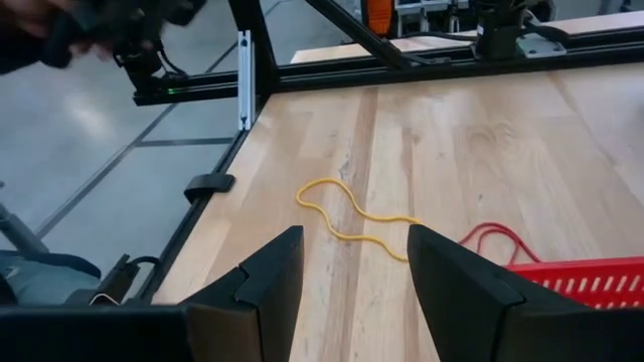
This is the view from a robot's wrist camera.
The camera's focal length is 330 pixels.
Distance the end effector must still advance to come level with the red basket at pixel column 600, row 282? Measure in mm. 65 mm.
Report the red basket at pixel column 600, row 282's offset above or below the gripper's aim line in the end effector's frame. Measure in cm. Down 6.8 cm.
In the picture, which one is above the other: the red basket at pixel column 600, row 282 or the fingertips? The fingertips.
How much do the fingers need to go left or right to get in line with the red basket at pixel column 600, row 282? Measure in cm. Right 15.5 cm.
